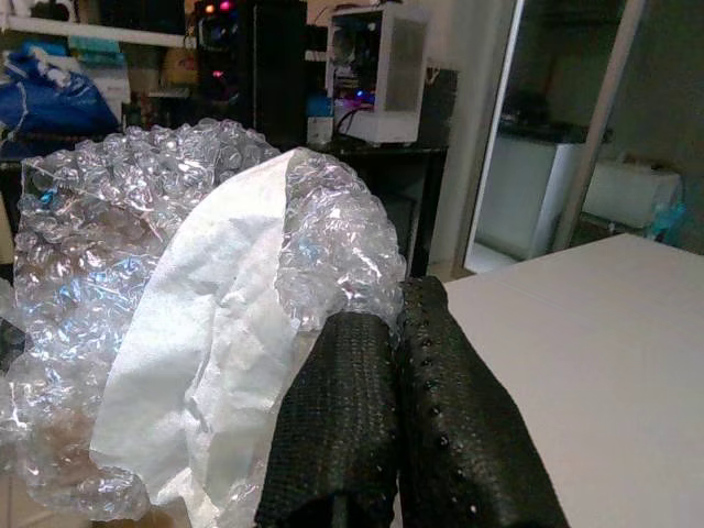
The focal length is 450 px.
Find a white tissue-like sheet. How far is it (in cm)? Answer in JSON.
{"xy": [199, 373], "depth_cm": 10.8}
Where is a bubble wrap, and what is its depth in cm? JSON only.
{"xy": [103, 206], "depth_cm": 12.1}
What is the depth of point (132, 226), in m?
0.120
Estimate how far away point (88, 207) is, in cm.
12.1
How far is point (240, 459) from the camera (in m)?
0.105
